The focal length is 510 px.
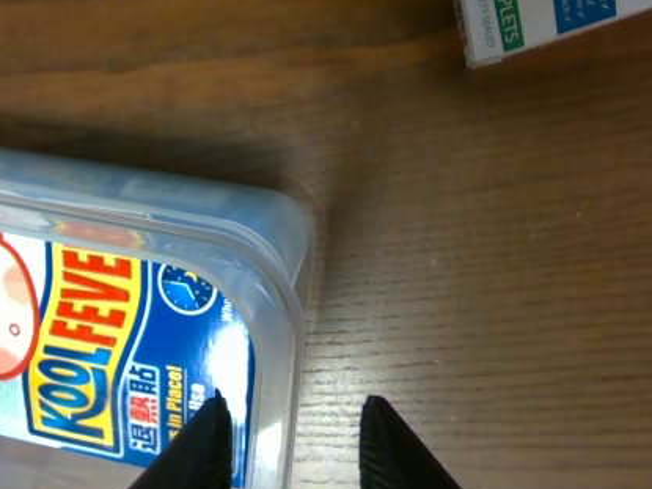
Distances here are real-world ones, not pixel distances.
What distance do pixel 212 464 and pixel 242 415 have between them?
96 mm

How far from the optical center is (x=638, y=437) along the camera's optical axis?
190 mm

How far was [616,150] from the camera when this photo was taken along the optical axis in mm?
166

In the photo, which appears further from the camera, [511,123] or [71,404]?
[71,404]

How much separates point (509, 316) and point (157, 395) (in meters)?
0.129

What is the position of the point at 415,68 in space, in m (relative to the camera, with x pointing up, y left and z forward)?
(0.057, -0.029, 0.167)

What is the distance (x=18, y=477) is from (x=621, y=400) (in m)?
0.270

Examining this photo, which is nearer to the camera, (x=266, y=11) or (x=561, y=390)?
(x=266, y=11)

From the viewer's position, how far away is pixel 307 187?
0.183 metres

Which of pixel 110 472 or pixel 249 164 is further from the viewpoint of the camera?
pixel 110 472

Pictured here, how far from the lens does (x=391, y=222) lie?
18.2cm

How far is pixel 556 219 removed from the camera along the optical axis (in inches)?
6.85

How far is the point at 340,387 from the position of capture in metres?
0.202

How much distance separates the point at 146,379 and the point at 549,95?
0.543 feet

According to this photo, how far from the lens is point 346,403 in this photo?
20.3cm

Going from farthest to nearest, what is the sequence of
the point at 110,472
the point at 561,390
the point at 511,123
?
the point at 110,472, the point at 561,390, the point at 511,123

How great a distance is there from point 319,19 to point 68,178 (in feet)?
0.343

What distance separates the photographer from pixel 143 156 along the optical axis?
0.617 ft

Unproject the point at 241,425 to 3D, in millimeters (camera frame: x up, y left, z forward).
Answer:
(-59, 28, 165)

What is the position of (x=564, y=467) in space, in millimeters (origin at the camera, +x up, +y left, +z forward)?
(-85, -91, 197)

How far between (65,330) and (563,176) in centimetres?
18.1

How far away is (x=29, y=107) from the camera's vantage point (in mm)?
189

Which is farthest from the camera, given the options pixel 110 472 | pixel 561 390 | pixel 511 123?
pixel 110 472
